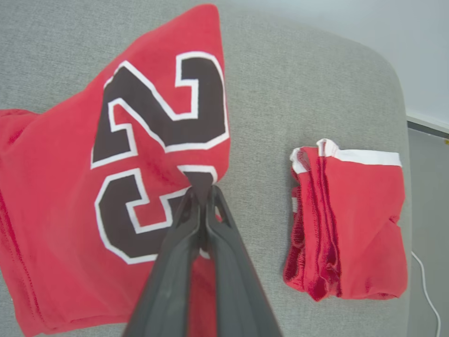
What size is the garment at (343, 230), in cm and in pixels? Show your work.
Actual span ≈ 14.8 cm
Endpoints: (342, 150), (345, 298)
Span in pixels = √((345 - 342)² + (298 - 150)²) = 148 px
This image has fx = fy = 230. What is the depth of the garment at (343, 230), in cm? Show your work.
Depth = focal length × actual span / span in pixels = 230 × 14.8 / 148 = 23.0 cm
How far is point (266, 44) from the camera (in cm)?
28.7
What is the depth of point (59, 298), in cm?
18.2
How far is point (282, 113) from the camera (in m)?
0.270
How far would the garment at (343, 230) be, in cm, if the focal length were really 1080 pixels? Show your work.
Depth = focal length × actual span / span in pixels = 1080 × 14.8 / 148 = 108.0 cm
